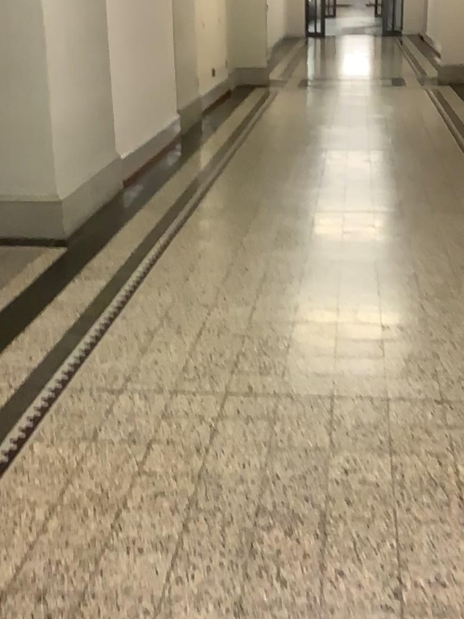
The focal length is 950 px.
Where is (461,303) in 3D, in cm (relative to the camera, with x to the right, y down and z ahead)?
(108, -3, 446)

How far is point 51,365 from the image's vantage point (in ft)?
12.7

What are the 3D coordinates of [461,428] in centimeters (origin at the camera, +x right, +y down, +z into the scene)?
(79, 41, 327)

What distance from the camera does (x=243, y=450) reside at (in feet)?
10.4

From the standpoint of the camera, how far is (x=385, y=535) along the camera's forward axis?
8.79 feet

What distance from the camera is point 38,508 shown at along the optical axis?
9.40 feet

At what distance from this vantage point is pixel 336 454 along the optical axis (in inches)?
123

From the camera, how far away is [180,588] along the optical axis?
2.49 metres

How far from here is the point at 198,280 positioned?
16.0 ft

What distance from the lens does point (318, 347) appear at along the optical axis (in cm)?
400

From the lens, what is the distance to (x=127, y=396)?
3.58 metres
